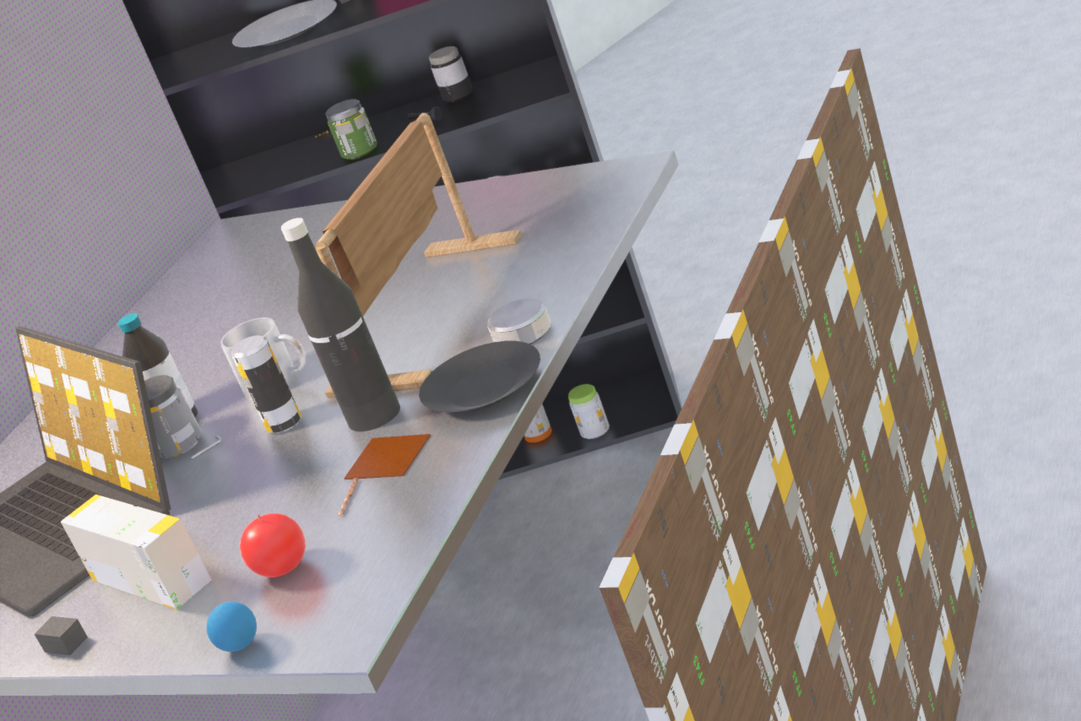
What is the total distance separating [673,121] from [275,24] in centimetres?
204.1

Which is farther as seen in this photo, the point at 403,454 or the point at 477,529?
the point at 477,529

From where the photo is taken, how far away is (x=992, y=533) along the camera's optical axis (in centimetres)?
320.2

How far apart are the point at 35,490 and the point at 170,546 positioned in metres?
0.481

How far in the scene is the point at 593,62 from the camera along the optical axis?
239.15 inches

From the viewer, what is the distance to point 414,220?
2.630 m

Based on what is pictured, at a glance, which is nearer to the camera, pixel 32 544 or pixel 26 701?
pixel 32 544

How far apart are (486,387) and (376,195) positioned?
340mm

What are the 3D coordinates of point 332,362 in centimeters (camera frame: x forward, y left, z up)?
(231.4, 27.5, -0.3)

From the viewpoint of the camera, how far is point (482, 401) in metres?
2.323

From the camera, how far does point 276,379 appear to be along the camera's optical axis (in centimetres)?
240.3

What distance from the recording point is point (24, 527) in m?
2.409

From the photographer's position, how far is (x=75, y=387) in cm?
241.6

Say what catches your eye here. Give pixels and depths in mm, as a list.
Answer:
- bottle (340, 337): 2295 mm
- tile (388, 457): 2278 mm

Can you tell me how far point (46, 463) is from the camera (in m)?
2.565

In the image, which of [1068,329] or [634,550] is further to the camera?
[1068,329]

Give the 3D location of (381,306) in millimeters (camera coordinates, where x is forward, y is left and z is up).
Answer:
(2695, 244, 84)

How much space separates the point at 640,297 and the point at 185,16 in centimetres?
111.3
